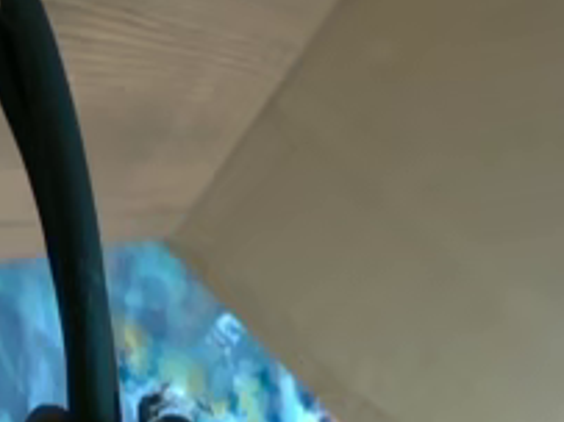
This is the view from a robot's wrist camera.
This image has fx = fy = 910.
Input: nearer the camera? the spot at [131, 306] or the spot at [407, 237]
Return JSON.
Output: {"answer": "spot at [407, 237]"}
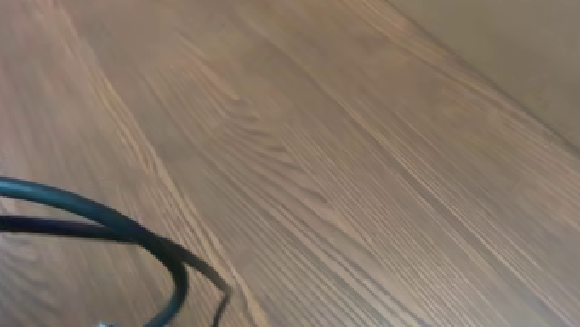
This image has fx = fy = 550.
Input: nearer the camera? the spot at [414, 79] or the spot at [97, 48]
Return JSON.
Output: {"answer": "spot at [414, 79]"}
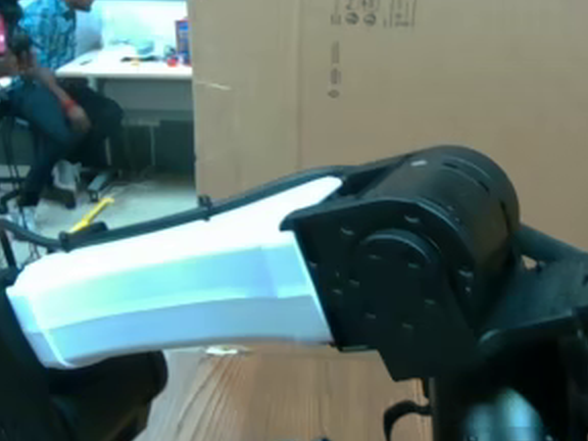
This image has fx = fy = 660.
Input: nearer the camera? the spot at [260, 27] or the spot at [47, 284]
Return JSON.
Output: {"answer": "spot at [47, 284]"}
